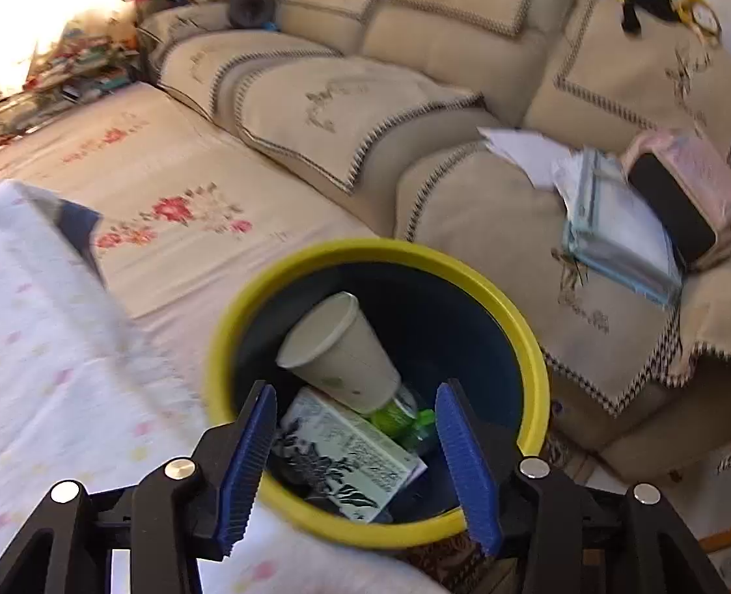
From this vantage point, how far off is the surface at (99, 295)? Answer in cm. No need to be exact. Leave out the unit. 25
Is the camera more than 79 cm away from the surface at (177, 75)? yep
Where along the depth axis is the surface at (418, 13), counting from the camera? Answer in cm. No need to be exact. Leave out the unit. 118
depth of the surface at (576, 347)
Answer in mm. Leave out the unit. 676
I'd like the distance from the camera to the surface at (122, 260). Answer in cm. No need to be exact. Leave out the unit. 91
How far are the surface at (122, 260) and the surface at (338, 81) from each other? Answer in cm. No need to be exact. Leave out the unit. 77
